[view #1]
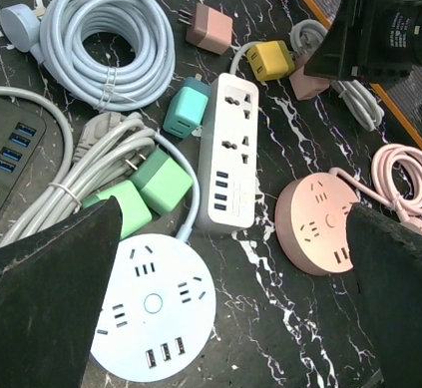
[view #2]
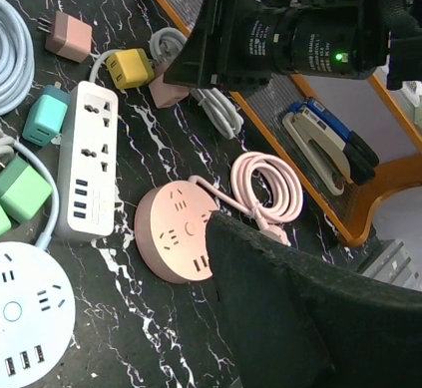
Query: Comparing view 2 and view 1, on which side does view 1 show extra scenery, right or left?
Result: Left
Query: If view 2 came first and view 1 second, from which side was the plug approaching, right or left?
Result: Left
